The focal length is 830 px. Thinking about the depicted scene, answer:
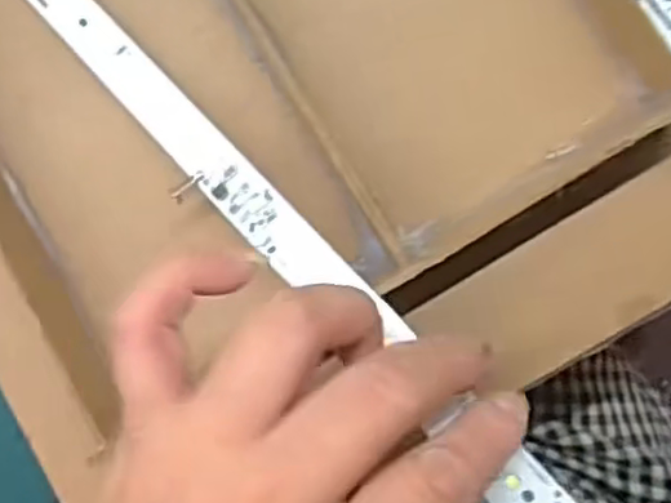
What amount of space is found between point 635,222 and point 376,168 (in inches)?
3.55

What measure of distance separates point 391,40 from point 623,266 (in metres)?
0.112

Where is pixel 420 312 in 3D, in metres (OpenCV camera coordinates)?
(0.027, 0.019, 0.292)

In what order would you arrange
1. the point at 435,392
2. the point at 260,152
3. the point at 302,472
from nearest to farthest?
the point at 302,472 < the point at 435,392 < the point at 260,152

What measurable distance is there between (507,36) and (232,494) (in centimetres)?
18.7

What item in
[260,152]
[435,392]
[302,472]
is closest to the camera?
[302,472]

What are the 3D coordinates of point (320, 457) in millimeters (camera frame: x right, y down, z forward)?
(-4, 44, 192)

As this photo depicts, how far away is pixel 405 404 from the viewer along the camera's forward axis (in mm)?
202

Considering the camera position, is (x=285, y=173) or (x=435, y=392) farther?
(x=285, y=173)

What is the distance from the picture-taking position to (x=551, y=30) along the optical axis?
29.3 cm

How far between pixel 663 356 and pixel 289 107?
1.936ft

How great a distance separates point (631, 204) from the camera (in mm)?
300

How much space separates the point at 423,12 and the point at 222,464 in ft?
0.585

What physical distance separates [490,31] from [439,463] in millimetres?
158

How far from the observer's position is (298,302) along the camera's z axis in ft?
0.663

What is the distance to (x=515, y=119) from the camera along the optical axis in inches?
11.70

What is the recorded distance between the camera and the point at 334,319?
8.24 inches

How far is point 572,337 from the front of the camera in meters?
0.301

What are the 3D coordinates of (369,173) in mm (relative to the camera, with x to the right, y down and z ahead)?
(11, -29, 299)

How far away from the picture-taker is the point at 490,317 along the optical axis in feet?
0.978

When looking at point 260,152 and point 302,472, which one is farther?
point 260,152

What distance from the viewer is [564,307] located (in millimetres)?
302
